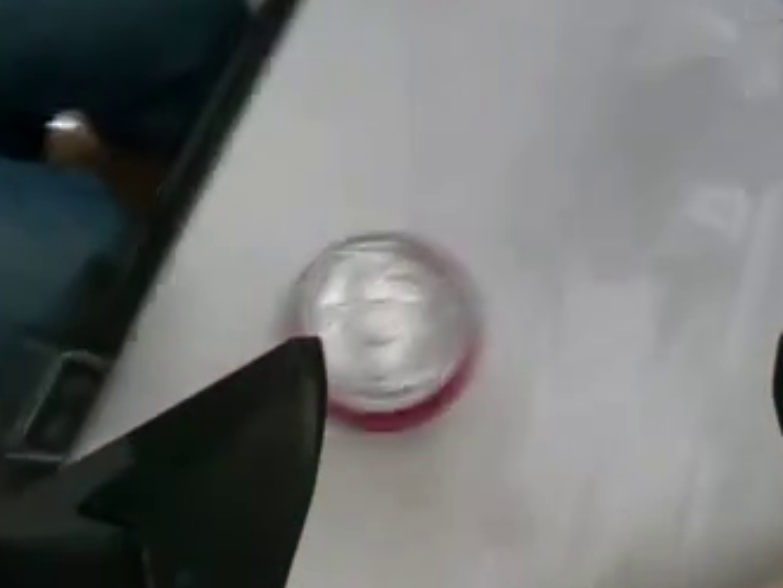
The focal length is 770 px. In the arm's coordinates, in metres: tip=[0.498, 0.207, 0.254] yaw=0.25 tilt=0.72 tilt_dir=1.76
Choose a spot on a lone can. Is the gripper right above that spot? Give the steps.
Lone can: pixel (387, 330)
Spot straight below the gripper: (473, 495)
Error right in the image ≈ -0.032 m
Error up in the image ≈ 0.041 m
Image right, in the arm's axes = (cos(yaw), sin(yaw)) = (cos(0.25), sin(0.25)) = (0.969, 0.247)
Image up, in the arm's axes = (-sin(yaw), cos(yaw)) = (-0.247, 0.969)
Move = error right × image right + error up × image up = -0.032 × (0.969, 0.247) + 0.041 × (-0.247, 0.969) = (-0.041, 0.032) m
Target = tip + move = (0.498, 0.207) + (-0.041, 0.032) = (0.457, 0.239) m
Length of the move = √((-0.041)² + 0.032²) = 0.052 m
Lined up (within 0.02 m)? 0.052 ≥ 0.02, so no
